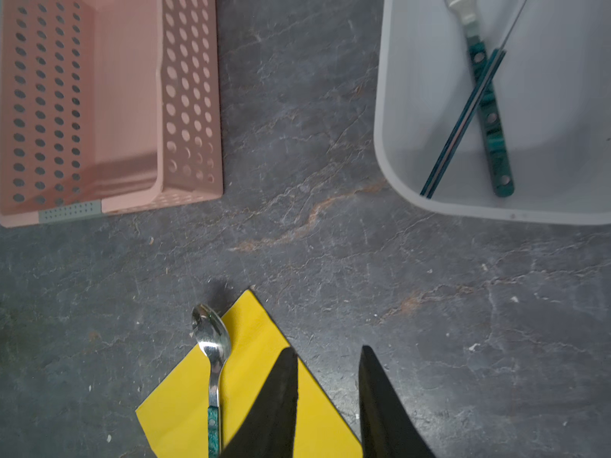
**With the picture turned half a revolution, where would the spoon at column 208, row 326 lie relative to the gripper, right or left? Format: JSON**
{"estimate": "right"}

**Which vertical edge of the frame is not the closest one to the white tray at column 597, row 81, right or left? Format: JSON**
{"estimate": "left"}

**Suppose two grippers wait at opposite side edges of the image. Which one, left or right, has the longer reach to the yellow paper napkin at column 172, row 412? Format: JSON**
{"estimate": "right"}

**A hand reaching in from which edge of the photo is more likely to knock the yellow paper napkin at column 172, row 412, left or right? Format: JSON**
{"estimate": "left"}

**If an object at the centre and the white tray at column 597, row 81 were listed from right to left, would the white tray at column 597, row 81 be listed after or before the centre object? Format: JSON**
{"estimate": "before"}

